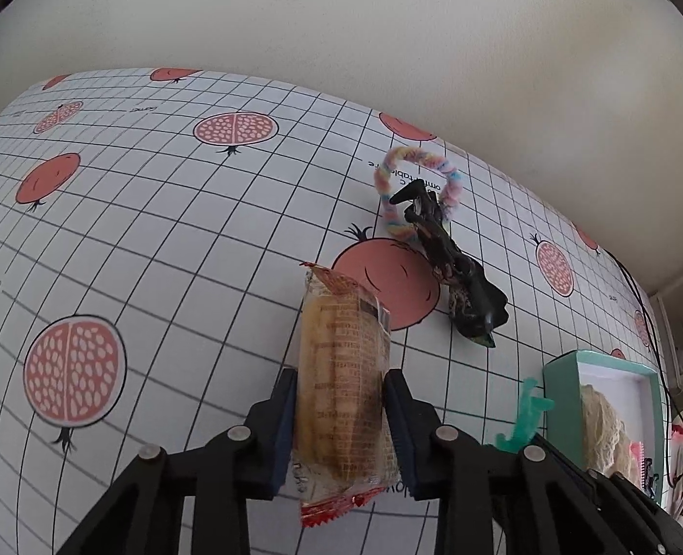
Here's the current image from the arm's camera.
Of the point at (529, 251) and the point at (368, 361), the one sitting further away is the point at (529, 251).
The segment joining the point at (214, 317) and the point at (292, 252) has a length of 2 inches.
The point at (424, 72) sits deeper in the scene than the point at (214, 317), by 6 inches.
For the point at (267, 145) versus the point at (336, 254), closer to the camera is the point at (336, 254).
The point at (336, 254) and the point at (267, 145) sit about 4 inches from each other.
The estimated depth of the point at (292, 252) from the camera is 6 inches.
